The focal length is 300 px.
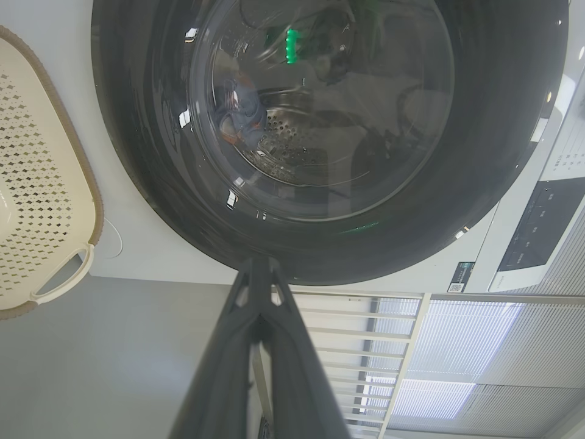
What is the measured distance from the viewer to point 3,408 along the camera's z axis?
0.384m

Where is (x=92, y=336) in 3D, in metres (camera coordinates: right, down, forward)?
(-0.400, 0.236, 0.566)

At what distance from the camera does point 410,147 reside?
34.3 cm

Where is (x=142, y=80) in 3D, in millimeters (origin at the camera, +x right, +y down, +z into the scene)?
(-157, -147, 297)

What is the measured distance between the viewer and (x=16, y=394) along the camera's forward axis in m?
0.404

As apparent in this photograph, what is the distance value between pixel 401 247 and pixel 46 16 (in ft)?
1.612

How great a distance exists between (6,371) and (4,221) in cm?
21.9

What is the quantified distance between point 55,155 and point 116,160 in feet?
0.267

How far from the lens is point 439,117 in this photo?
1.047 ft

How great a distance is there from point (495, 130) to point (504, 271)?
0.794 feet

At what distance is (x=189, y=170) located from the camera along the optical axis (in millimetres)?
360

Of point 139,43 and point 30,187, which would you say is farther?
point 30,187

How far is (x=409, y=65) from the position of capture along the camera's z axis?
0.308 metres

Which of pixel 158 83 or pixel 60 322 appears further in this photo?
pixel 60 322

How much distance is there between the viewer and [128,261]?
1.642ft

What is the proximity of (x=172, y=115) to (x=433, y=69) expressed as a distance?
0.912 ft

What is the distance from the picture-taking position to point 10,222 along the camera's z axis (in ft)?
1.300

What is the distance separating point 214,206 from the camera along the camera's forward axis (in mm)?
386

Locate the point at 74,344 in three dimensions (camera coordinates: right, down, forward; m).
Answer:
(-0.403, 0.232, 0.517)

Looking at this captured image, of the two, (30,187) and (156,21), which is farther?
(30,187)

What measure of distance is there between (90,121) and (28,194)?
160 millimetres
